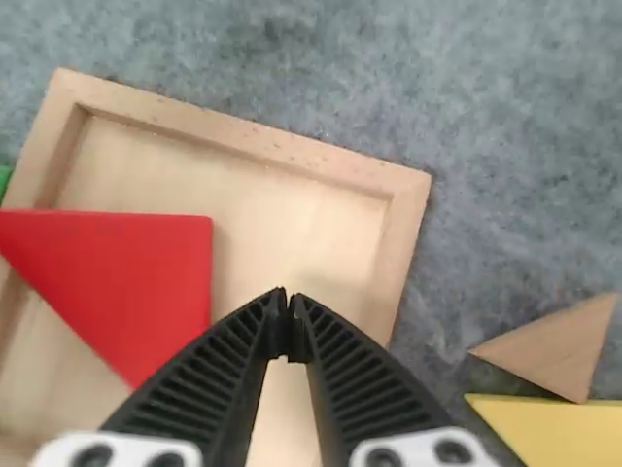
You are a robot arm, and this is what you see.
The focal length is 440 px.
How much distance separates the camera from the red triangle seen at x=108, y=282? Tell me briefly.
127 mm or so.
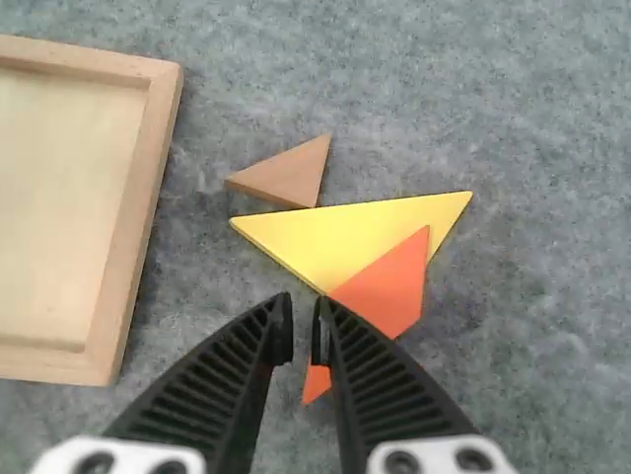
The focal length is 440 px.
How much distance separates the camera from the yellow triangle seen at x=340, y=237? Tell me briefly.
164 mm or so.
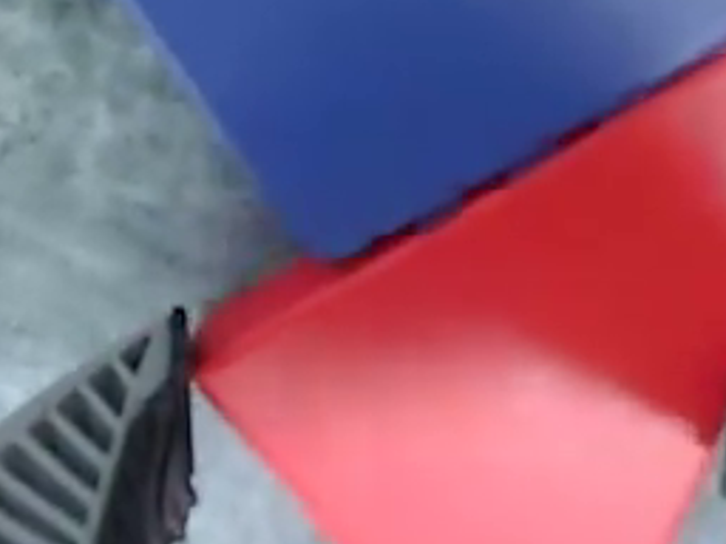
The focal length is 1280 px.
How much distance separates the camera from the blue triangle seen at x=387, y=35? Tell me briefly.
100 mm or so.
